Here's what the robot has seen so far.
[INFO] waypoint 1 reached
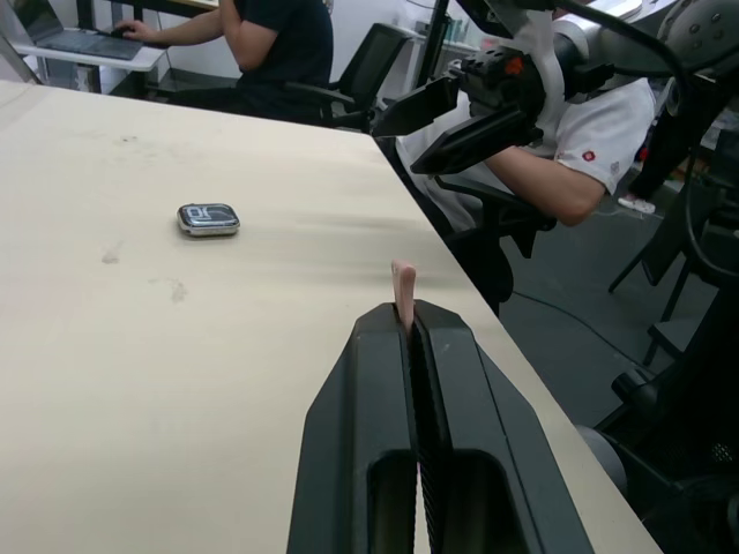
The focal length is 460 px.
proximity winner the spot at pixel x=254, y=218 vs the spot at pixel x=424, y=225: The spot at pixel x=254, y=218.
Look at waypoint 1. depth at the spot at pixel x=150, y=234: 0.313 m.
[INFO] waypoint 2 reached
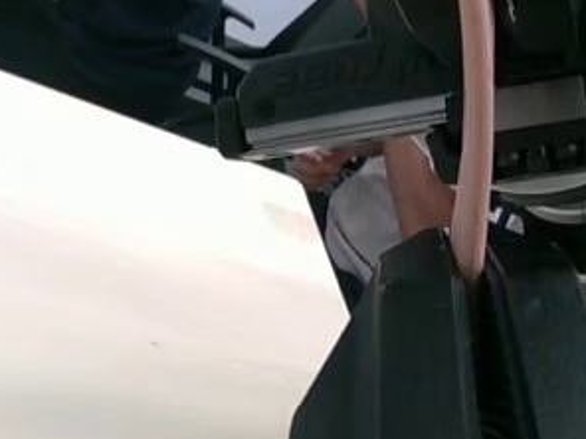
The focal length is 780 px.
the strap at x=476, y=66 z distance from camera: 0.075 m.
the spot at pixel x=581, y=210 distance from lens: 0.253 m.
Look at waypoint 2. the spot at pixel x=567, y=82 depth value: 0.120 m.
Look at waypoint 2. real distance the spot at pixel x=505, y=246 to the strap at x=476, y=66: 0.019 m.
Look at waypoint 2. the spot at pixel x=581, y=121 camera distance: 0.121 m.
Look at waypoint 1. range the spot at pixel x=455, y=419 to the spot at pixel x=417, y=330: 0.020 m.
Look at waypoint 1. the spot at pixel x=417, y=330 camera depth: 0.080 m.
